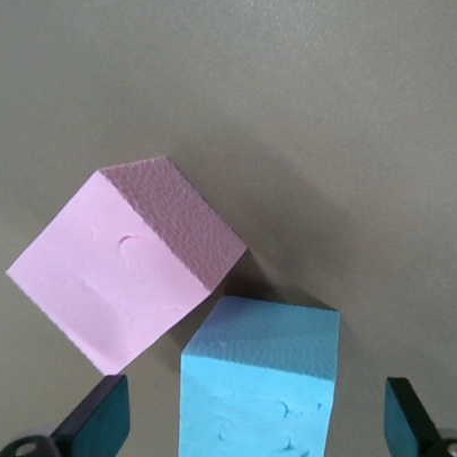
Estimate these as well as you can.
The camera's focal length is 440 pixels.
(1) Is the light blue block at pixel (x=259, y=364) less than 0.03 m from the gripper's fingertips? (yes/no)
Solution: Yes.
